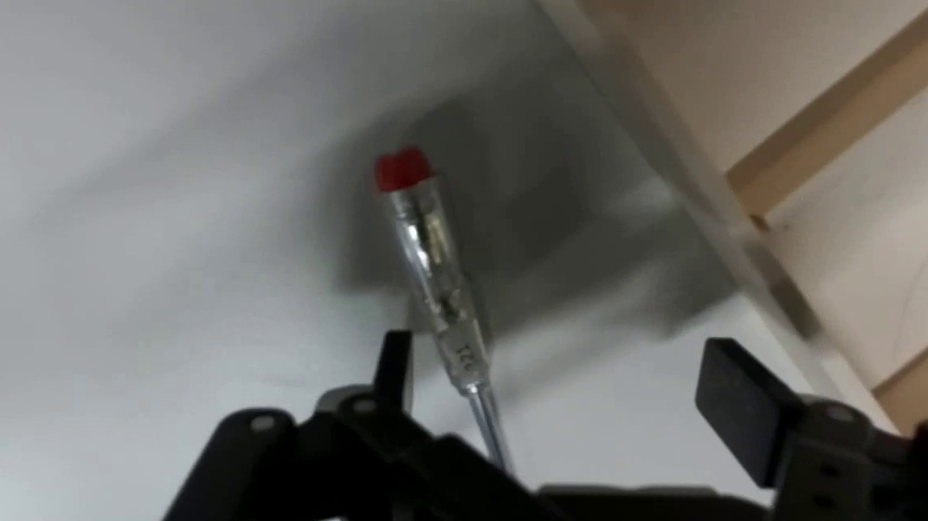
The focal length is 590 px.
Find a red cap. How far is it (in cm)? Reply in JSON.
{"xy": [402, 169], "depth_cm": 15.7}
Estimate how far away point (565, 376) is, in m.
0.193
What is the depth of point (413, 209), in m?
0.159
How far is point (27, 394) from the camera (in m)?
0.176
